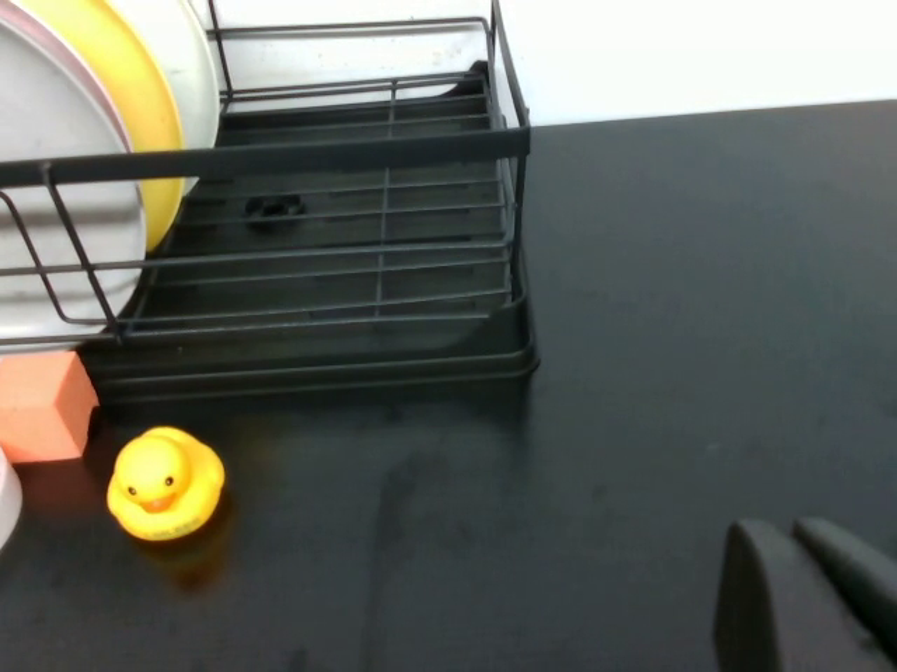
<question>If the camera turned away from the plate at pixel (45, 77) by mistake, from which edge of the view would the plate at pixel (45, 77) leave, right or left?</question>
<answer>left</answer>
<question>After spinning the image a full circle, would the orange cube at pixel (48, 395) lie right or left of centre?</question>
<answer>left</answer>
